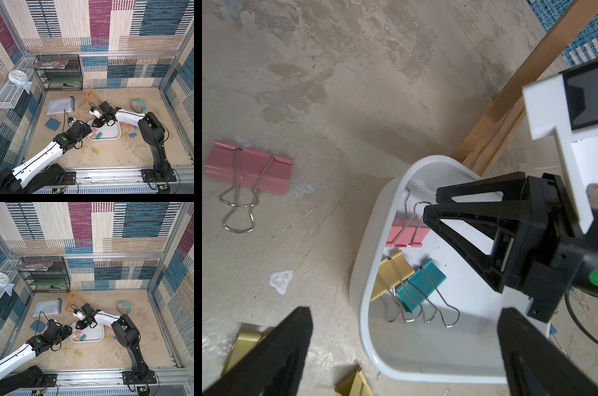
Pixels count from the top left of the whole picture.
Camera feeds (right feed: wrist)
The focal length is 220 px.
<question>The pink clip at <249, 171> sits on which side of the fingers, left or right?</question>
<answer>left</answer>
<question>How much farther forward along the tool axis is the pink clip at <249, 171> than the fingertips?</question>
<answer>0.084 metres</answer>
